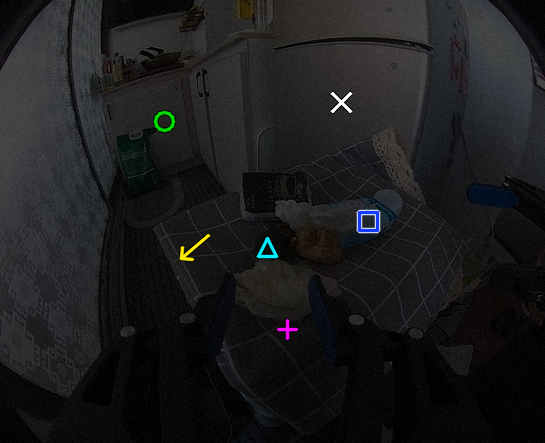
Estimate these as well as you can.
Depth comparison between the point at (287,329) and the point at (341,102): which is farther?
The point at (341,102), it's more distant.

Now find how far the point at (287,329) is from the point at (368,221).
5.1 in or so.

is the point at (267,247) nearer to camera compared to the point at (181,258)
no

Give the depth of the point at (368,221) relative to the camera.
Maybe 7.4 in.

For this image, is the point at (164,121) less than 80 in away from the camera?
yes

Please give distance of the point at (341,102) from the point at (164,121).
About 47.4 in apart.

